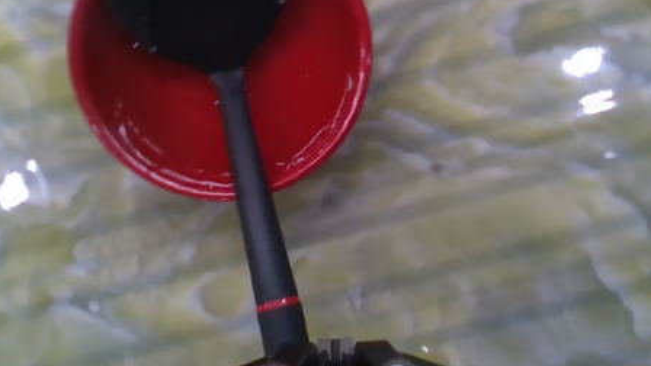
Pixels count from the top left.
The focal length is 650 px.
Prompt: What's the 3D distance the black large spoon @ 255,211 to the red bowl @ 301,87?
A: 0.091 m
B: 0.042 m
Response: A

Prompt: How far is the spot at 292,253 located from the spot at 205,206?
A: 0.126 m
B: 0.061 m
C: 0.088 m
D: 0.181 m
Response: B

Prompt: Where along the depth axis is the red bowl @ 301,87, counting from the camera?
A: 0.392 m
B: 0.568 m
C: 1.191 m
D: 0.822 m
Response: A

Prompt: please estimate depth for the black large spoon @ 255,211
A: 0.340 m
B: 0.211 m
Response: A

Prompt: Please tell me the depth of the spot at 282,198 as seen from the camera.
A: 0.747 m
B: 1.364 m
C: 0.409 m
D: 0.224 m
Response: C

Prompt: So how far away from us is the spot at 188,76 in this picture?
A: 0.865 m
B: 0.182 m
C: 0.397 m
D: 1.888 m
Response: C

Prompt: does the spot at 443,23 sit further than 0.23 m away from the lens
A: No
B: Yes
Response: B

